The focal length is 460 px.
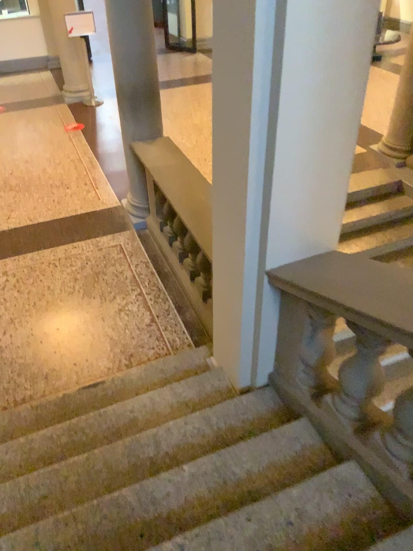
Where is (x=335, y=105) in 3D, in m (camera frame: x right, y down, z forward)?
(0.47, -0.60, 1.66)

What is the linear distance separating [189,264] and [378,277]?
2.09m

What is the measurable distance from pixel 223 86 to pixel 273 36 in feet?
1.06

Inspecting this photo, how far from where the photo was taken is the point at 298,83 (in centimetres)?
156

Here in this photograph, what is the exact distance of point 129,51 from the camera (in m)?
3.84

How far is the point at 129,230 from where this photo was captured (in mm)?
4625

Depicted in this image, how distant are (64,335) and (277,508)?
2.24 metres

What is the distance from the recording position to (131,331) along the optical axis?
11.5 feet

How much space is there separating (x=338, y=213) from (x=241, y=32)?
807mm

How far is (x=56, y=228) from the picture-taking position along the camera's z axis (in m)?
4.60

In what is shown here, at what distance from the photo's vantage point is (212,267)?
2.44 m

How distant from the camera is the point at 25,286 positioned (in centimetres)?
395

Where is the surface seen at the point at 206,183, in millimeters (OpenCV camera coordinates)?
(7, -654, 3439)

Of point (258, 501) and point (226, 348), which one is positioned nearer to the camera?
point (258, 501)

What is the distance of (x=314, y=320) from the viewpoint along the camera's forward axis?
1998mm

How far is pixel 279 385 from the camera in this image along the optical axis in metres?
2.36

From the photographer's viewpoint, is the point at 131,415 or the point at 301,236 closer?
the point at 301,236

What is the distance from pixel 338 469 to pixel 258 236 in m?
1.02

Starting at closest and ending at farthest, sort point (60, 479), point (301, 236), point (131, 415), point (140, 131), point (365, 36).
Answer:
1. point (365, 36)
2. point (301, 236)
3. point (60, 479)
4. point (131, 415)
5. point (140, 131)

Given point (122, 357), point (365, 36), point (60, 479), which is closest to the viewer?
point (365, 36)

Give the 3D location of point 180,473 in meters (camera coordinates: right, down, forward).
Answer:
(-0.11, 0.88, 1.96)

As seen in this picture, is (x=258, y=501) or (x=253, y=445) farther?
(x=253, y=445)

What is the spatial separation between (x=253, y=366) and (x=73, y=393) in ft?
4.04
